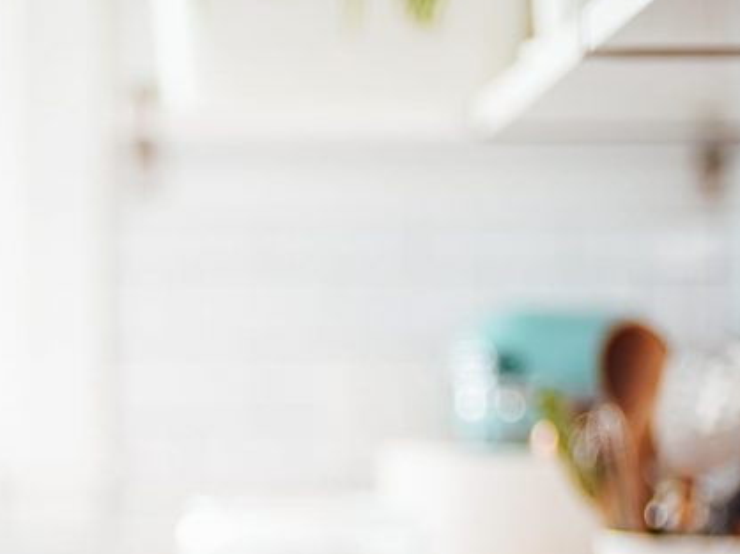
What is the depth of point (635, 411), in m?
1.935
